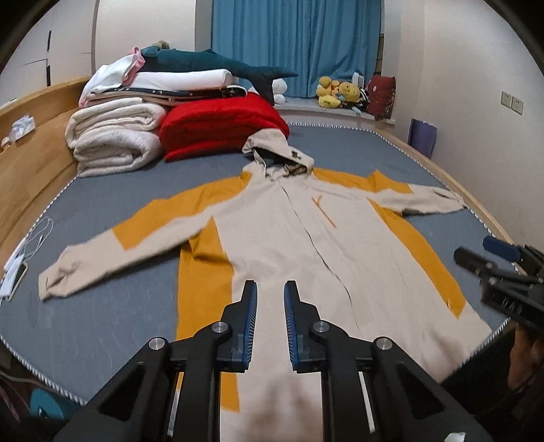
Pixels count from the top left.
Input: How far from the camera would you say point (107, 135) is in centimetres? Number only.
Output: 67.6
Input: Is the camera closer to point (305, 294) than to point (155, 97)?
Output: Yes
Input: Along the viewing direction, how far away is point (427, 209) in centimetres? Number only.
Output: 59.9
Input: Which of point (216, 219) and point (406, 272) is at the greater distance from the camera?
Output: point (216, 219)
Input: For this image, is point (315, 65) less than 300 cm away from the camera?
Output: Yes
